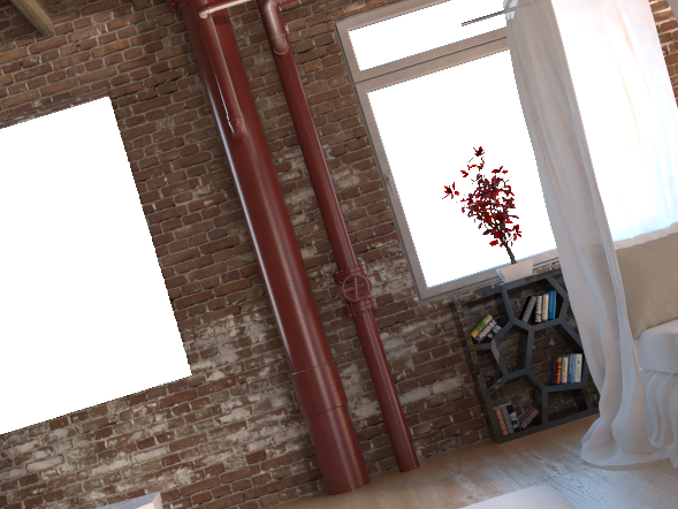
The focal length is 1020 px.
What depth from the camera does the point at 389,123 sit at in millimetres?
6196

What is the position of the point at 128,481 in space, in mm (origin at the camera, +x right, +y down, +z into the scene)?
(-1233, 1339, 5958)

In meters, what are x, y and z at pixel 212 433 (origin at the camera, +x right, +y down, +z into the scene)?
(-0.74, 1.06, 5.98)

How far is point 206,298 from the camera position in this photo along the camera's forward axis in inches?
238

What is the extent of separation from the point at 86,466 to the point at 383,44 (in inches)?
122

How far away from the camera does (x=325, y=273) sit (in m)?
6.04

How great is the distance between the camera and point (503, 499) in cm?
415

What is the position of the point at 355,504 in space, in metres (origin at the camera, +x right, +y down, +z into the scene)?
(0.09, 1.28, 5.15)

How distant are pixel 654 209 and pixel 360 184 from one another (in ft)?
6.28

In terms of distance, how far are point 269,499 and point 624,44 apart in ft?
10.5

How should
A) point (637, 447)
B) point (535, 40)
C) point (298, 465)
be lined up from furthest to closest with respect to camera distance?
point (298, 465) > point (535, 40) > point (637, 447)

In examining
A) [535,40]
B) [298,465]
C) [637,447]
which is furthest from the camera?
[298,465]

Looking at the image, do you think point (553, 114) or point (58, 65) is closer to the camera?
point (553, 114)

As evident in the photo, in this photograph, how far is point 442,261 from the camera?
20.1ft

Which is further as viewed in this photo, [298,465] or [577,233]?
[298,465]

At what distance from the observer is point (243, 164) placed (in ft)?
19.0

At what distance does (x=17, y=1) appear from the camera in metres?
5.62

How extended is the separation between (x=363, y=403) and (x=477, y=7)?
8.22 feet

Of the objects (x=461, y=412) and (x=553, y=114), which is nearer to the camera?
(x=553, y=114)

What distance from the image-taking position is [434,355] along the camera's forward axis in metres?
6.00

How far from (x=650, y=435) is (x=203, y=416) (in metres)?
2.72

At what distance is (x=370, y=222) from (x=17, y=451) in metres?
2.48

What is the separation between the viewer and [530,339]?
5703mm
